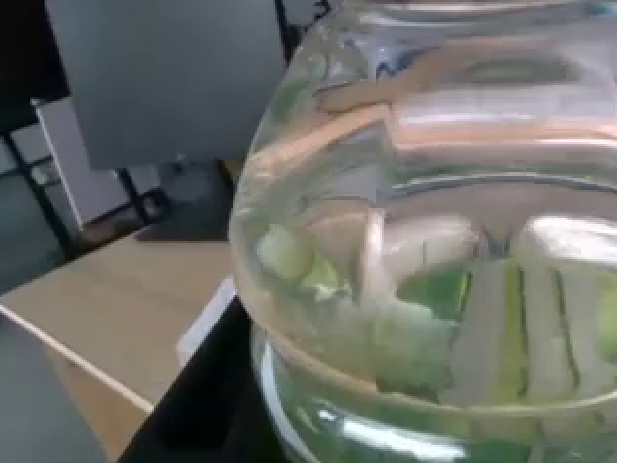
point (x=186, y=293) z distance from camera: 34.4 inches
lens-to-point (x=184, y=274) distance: 37.5 inches
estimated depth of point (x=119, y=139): 47.5 inches
